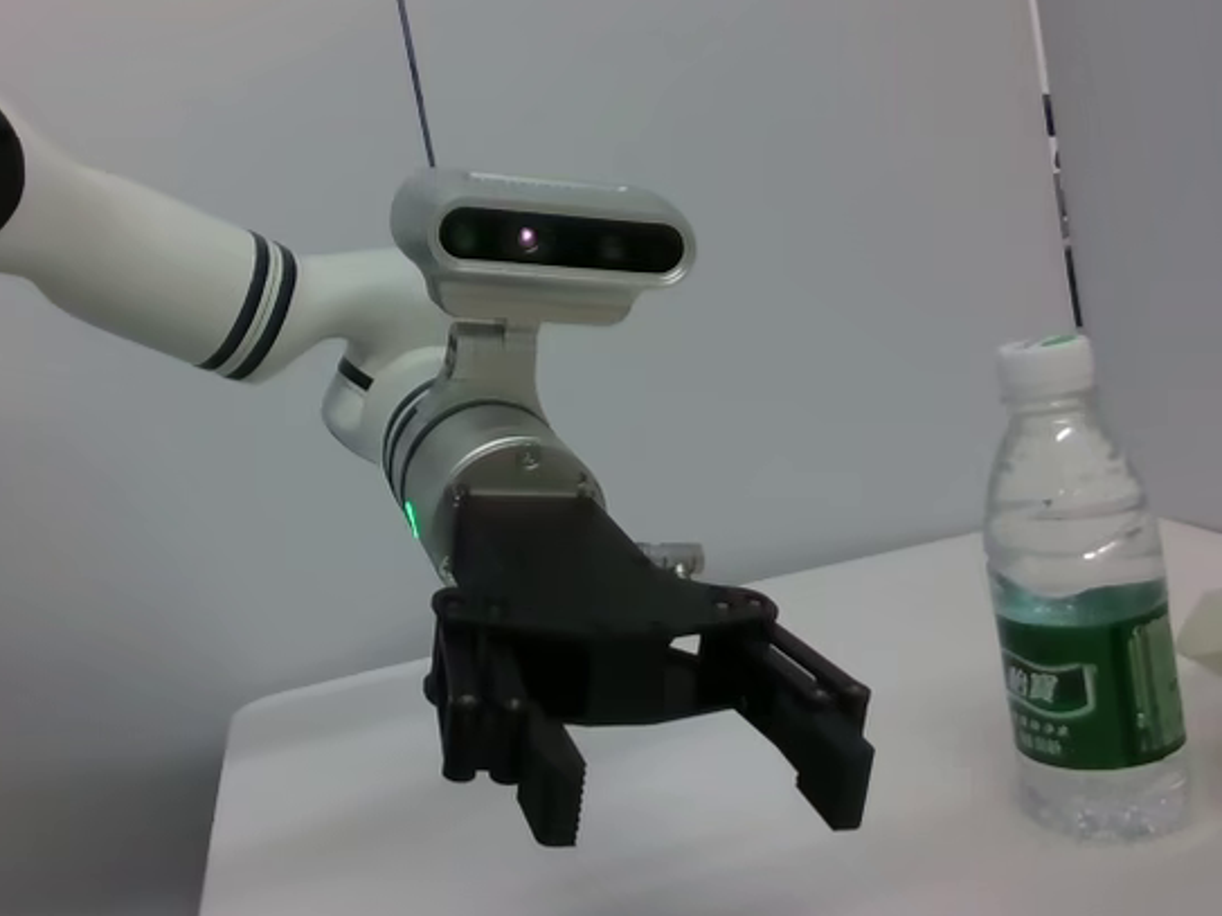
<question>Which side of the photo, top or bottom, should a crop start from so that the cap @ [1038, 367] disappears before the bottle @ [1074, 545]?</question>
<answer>Top.</answer>
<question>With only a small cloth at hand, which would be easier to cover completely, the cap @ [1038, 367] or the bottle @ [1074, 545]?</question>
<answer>The cap.</answer>
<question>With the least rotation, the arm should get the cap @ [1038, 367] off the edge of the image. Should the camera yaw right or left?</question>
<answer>Left.</answer>
